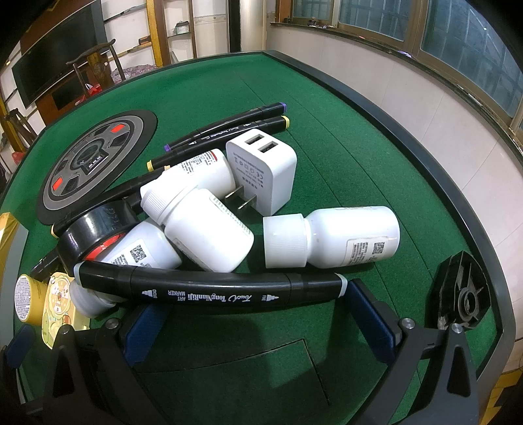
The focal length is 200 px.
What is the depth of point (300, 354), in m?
0.089
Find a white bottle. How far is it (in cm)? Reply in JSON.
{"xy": [331, 238], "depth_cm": 9.2}
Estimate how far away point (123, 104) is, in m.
0.277
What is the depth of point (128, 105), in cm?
27.0
